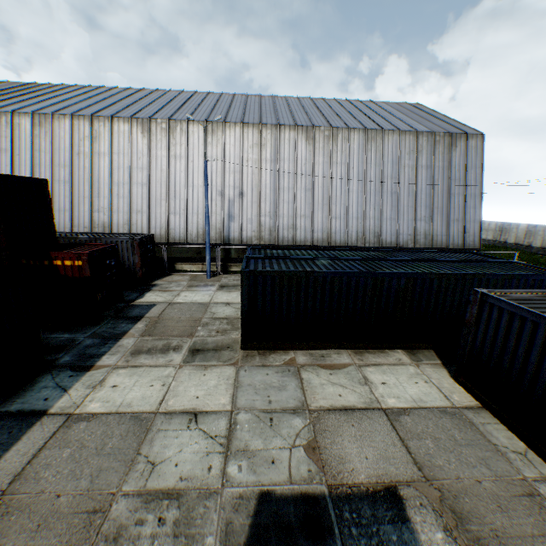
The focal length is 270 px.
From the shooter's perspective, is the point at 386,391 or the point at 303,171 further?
the point at 303,171

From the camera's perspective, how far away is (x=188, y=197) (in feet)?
71.1

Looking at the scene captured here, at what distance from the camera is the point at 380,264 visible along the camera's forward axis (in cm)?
1126

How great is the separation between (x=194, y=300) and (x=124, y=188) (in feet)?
41.8

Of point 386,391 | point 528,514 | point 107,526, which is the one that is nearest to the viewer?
point 107,526

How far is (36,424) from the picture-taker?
254 inches

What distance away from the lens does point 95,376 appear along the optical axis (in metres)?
8.24

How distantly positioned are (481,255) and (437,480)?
12.5 metres

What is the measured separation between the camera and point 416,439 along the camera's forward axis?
633cm

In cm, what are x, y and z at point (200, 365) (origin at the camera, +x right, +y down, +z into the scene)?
(-236, 304, 895)

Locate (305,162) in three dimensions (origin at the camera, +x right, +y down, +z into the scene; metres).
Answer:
(2.67, -8.98, 22.19)

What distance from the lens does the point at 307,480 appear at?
531 cm

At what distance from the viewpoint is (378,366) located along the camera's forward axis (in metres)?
9.20

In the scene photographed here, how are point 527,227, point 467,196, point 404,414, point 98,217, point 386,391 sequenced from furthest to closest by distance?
1. point 527,227
2. point 467,196
3. point 98,217
4. point 386,391
5. point 404,414

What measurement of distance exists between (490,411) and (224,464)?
6.97 metres

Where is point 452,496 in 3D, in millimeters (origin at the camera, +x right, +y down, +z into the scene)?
(3351, 4178, 5094)

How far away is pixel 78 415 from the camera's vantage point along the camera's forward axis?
6.76 metres

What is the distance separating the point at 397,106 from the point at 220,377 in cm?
3506

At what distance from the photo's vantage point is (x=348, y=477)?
541 cm

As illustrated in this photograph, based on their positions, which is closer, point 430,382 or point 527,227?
point 430,382

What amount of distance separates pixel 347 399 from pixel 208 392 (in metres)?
3.90

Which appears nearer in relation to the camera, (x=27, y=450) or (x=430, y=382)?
(x=27, y=450)

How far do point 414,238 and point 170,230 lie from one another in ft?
65.6
